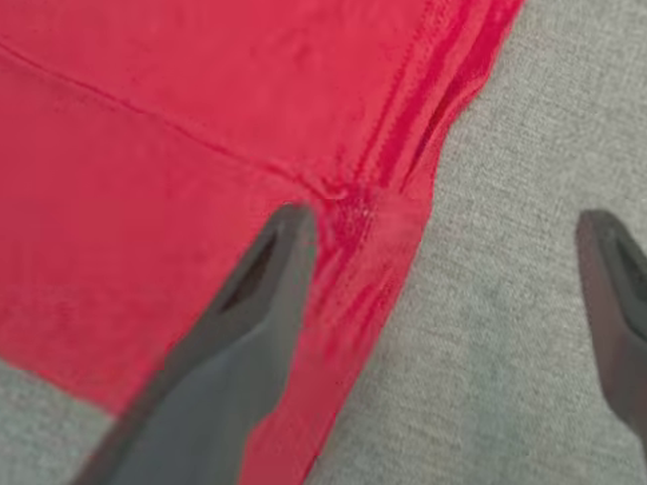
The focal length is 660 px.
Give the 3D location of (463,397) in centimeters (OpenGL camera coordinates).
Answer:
(3.7, -4.1, -17.8)

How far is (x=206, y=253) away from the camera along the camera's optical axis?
0.608 ft

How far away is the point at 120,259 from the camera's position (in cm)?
18.9

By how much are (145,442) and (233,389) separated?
0.46 inches

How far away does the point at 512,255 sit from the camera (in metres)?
0.180

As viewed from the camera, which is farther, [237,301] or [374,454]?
[374,454]

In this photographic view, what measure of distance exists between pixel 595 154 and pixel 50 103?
0.513 ft

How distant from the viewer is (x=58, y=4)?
0.649ft

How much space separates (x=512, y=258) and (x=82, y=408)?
12.2cm

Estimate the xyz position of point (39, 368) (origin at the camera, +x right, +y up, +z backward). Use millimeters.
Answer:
(-75, -33, -192)

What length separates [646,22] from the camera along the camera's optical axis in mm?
184

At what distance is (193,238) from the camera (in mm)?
186

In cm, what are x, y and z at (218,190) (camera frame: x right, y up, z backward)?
(-2.9, 1.5, -18.7)

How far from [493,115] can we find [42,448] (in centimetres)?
15.3

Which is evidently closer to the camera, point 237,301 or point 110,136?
point 237,301

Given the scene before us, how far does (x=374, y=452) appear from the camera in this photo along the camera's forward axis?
7.11 inches

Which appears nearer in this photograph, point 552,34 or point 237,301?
point 237,301

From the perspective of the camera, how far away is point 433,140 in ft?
0.599

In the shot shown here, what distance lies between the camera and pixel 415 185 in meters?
0.182

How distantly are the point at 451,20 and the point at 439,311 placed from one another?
84 mm

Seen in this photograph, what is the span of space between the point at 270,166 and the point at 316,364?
55 millimetres
